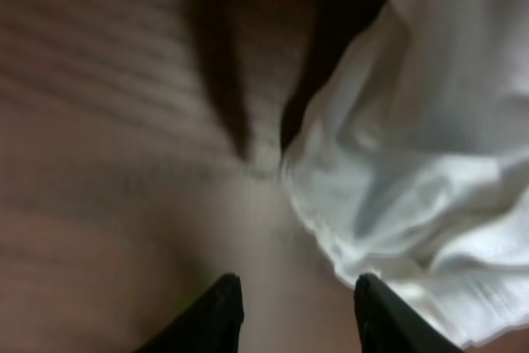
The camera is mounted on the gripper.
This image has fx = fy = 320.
<question>Calculate the end-effector-frame translation, excluding approach, that aligns the gripper with the garment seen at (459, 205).</question>
<answer>Right by 6.0 cm and up by 1.2 cm</answer>
<question>What is the projected distance from the fingertips to the garment along the approach direction?</question>
<answer>3.0 cm</answer>
